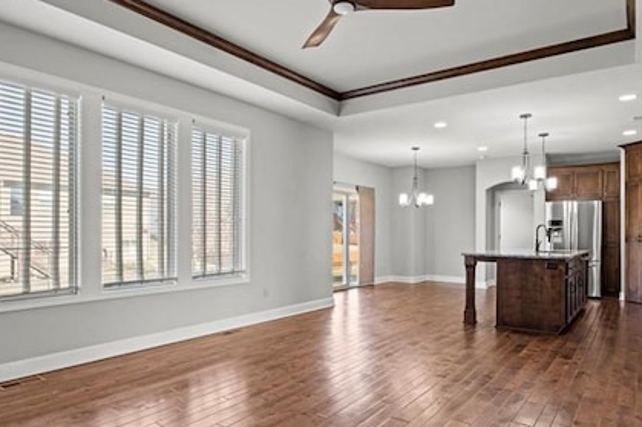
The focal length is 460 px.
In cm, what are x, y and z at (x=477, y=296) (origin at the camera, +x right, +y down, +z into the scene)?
(301, 160, 865)

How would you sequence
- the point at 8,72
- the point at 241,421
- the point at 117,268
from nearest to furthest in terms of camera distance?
1. the point at 241,421
2. the point at 8,72
3. the point at 117,268

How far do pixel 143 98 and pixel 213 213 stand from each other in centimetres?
151

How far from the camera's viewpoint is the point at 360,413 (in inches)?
118

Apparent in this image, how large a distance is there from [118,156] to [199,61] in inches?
49.0

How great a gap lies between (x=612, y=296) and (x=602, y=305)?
1213 millimetres

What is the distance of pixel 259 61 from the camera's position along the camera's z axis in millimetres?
5214

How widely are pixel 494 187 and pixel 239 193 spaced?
6775 millimetres

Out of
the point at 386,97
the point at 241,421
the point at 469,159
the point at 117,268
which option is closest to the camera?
the point at 241,421

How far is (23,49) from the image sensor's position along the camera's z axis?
13.0 feet

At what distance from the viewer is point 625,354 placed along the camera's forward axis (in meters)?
4.42

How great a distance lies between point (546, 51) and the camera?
4779mm

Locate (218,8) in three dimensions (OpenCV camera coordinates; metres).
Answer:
(-0.90, -1.81, 4.14)

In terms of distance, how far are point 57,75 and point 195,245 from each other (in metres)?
2.17

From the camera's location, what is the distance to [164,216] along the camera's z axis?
5082mm

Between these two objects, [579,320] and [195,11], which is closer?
[195,11]

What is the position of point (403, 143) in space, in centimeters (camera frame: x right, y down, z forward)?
(152, -128, 835)

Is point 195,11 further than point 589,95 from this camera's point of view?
No

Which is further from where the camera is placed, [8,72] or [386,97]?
[386,97]

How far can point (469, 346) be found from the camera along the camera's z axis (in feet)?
15.5

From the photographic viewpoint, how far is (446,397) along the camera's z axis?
327 cm

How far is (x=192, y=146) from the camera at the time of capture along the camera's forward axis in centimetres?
534

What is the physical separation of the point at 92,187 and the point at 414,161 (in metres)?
7.41
